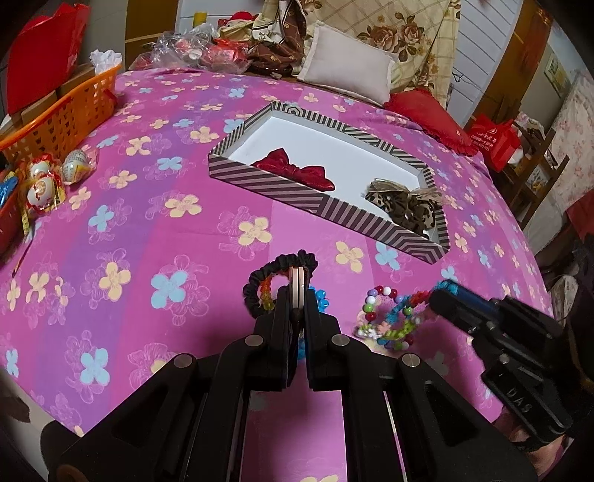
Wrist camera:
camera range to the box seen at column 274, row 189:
26.1 centimetres
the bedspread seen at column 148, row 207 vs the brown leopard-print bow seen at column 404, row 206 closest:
the bedspread
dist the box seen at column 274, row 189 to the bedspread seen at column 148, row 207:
15.4 centimetres
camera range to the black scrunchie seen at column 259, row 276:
19.2 centimetres
